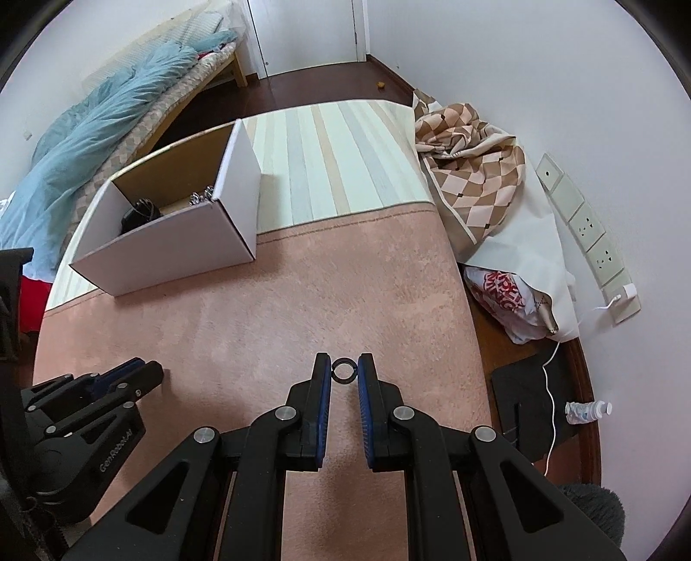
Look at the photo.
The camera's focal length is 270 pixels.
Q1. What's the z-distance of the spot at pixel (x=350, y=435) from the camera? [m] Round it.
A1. Approximately 0.14m.

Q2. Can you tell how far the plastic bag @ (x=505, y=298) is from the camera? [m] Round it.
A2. It's roughly 0.46m from the lens.

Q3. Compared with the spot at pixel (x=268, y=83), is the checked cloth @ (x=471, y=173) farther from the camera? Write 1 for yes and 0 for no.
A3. 0

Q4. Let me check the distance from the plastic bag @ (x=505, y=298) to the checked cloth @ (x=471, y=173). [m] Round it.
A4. That's roughly 0.34m.

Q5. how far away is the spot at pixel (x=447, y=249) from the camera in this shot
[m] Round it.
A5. 0.20m from the camera.

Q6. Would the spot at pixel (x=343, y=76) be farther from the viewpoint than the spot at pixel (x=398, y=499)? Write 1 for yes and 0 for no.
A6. 1

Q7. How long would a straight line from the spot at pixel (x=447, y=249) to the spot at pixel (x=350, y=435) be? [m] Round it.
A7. It's about 0.15m.

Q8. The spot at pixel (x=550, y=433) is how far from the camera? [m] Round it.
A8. The depth is 0.43m.

